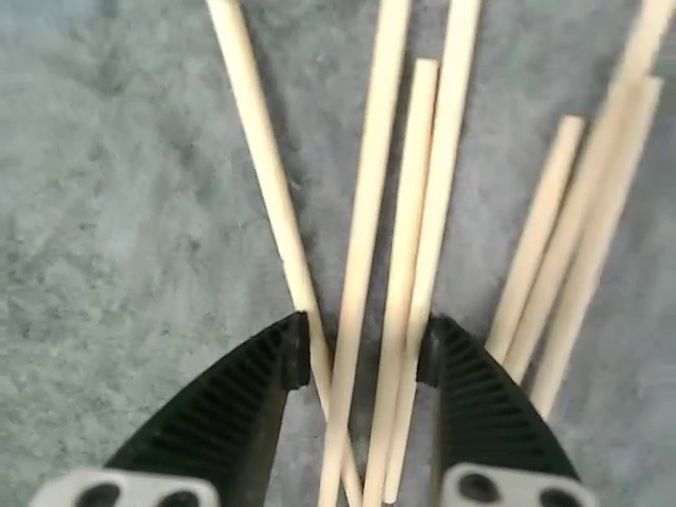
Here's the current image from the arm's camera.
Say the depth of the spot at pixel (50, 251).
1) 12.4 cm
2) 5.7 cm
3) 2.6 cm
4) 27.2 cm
1
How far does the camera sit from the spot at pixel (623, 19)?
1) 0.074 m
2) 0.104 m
2
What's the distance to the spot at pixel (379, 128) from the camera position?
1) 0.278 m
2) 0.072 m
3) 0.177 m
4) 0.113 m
4
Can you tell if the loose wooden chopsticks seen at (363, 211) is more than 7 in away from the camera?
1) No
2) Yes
1
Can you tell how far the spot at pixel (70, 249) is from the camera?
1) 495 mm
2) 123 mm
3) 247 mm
2
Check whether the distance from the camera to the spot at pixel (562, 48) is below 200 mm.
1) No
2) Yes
2
